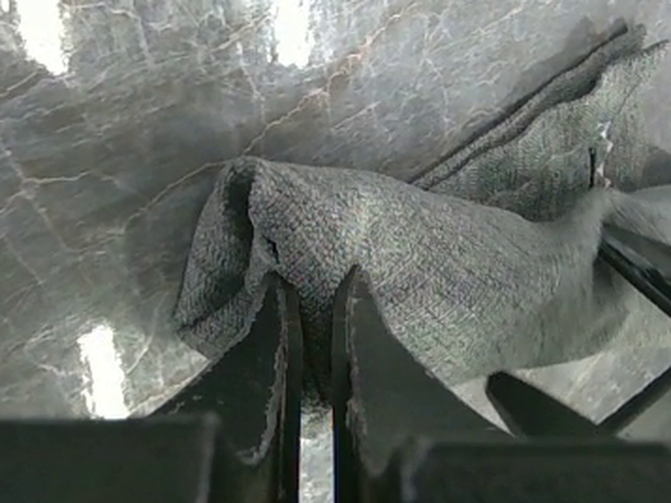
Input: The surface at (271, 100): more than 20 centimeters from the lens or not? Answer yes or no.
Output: no
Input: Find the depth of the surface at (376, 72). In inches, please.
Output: roughly 6.5 inches
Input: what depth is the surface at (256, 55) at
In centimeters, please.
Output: roughly 14.2 centimeters
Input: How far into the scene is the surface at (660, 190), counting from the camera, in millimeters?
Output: roughly 253 millimeters
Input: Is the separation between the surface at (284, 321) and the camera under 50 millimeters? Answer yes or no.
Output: no
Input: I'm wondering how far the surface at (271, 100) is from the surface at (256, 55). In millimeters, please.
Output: roughly 11 millimeters
